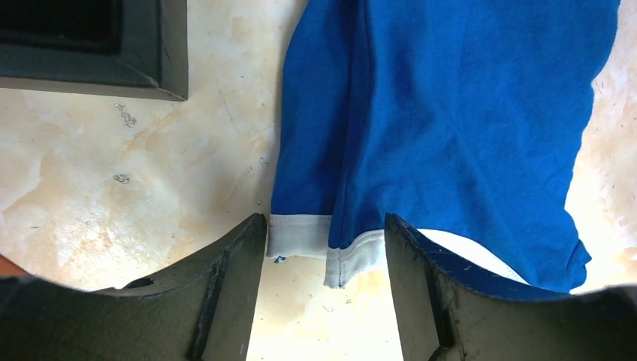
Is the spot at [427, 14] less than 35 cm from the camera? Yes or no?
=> yes
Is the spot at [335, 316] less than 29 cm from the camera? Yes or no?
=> yes
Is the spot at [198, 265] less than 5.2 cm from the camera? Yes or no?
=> no
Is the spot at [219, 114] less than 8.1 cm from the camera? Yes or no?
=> no
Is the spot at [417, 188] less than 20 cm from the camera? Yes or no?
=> yes
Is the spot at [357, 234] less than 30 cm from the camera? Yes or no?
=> yes
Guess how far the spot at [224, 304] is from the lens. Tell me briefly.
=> Somewhere near 9.0 cm.
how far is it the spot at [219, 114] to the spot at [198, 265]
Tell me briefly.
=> Somewhere around 7.4 cm.
